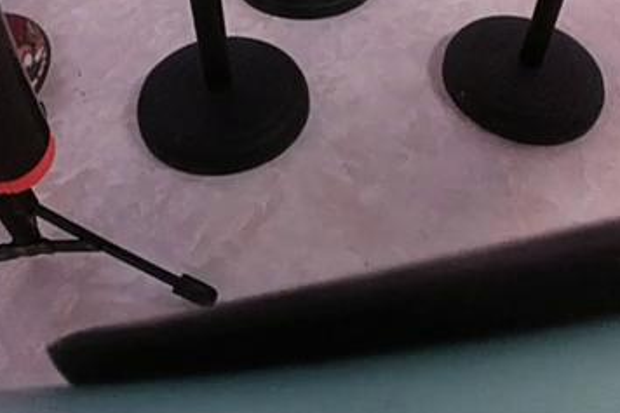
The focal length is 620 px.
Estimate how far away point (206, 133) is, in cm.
35.5
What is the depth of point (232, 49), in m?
0.393
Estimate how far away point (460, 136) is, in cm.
38.1
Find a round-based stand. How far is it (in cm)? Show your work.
Location: (549, 103)
Edges: (444, 54), (601, 109)
Size in pixels = √((601 - 444)² + (109 - 54)²) = 166 px
Actual size ≈ 11.2 cm
Distance from the camera = focal length · actual size / size in pixels = 620 · 11.2 / 166 = 41.8 cm
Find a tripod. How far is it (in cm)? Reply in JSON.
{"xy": [20, 211], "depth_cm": 27.5}
